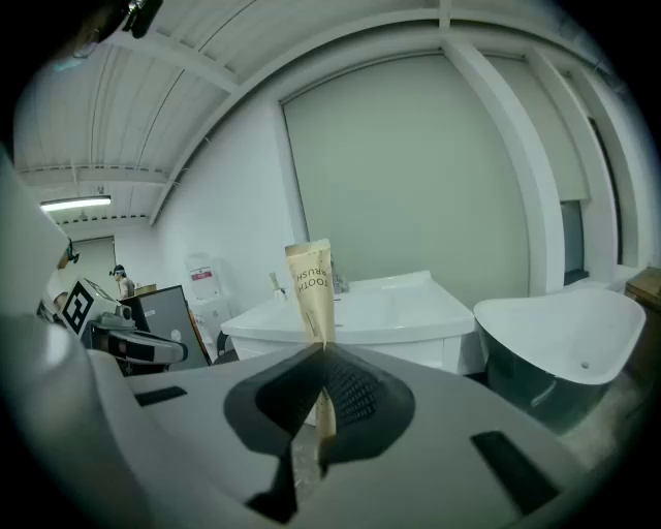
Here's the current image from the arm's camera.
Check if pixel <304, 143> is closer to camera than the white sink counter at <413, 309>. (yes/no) No.
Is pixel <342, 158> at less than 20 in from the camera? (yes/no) No.
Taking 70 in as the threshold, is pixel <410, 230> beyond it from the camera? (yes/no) No.
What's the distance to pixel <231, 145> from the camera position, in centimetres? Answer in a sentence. Relative to the camera, pixel <231, 145> sits at a depth of 110.0 cm.
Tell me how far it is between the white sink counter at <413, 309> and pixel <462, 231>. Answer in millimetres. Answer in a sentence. In the real scene, the white sink counter at <413, 309> and pixel <462, 231> are separated by 689 mm, point to point.
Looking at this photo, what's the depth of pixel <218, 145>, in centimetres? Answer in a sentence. The z-distance from the camera to pixel <218, 145> is 116.9 cm.
